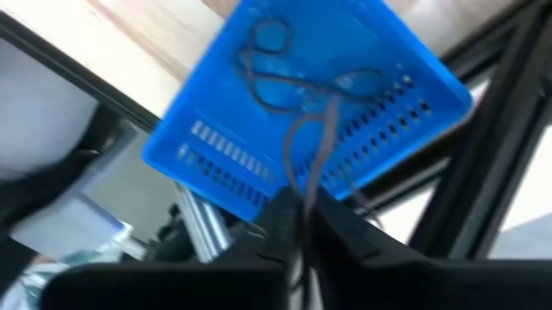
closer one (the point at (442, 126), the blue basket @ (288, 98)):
The point at (442, 126).
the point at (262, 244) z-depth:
0.064 metres.
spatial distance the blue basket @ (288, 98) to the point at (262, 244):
0.161 metres.
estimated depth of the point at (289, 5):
0.175 metres.
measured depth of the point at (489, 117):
0.135 metres.
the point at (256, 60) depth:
0.199 metres.
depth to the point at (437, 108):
0.165 metres.
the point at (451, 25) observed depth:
0.170 metres.
